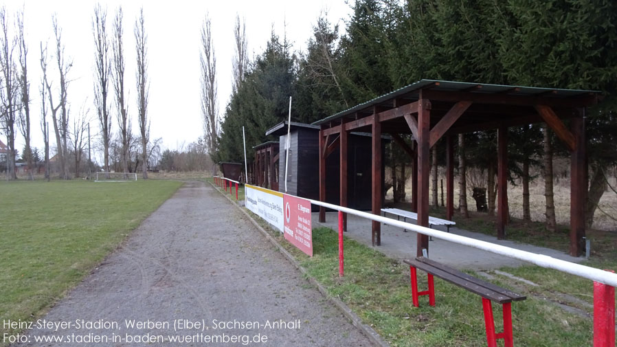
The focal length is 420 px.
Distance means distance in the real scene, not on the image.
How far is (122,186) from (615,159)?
36.0m

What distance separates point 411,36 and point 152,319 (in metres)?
10.1

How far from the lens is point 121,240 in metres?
9.37

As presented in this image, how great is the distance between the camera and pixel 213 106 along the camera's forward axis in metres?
46.7

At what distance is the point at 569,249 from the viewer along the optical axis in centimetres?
734

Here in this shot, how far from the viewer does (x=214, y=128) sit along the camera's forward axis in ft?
154

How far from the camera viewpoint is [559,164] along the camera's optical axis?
15656 millimetres

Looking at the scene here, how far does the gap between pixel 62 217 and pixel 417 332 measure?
13015mm

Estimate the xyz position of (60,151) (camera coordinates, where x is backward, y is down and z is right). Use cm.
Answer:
(-5319, -279, -3148)

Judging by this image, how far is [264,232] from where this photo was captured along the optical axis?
10.0 m

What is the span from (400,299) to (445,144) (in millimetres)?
10206

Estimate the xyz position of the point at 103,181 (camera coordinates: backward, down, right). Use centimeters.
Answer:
(-4938, 97, -2420)

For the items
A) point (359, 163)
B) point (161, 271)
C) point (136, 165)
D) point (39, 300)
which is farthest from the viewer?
point (136, 165)

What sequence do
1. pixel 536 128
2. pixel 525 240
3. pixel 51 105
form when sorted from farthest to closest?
1. pixel 51 105
2. pixel 536 128
3. pixel 525 240

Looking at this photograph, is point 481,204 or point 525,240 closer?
point 525,240

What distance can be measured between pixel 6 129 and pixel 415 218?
182ft

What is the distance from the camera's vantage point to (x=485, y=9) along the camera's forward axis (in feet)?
29.5

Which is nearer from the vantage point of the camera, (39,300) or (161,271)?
(39,300)

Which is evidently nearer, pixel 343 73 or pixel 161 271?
pixel 161 271

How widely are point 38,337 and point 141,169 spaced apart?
261 feet

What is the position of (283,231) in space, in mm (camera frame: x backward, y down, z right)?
(-8758, 1222, -525)

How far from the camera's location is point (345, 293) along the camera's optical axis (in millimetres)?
4988

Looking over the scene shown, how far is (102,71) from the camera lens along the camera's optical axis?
48.2m
